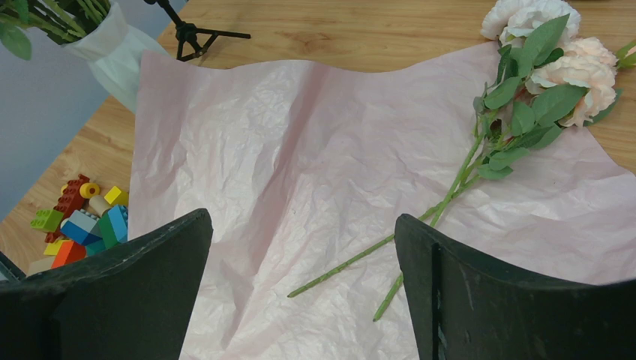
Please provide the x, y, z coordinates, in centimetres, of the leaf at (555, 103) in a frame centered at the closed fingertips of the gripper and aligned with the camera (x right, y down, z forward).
[24.9, -9.4, 17.2]
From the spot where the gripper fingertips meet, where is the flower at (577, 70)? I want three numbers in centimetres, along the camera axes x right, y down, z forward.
[26.1, -12.2, 16.1]
